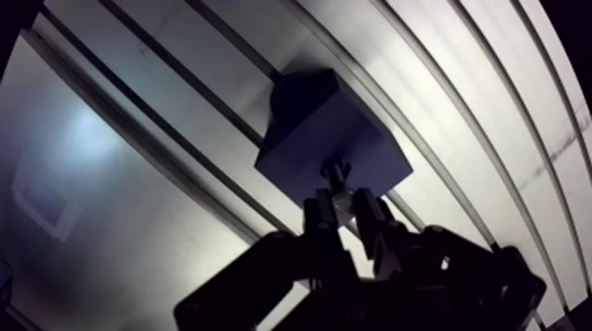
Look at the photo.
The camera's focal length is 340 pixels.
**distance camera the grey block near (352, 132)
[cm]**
20.2 cm.

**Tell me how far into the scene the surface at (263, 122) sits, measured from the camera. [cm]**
27.7 cm.

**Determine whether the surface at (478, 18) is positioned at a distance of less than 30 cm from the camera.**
Yes.

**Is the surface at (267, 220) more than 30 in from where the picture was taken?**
No.

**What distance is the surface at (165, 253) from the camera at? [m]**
0.340 m.

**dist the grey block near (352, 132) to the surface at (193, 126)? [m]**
0.145 m.

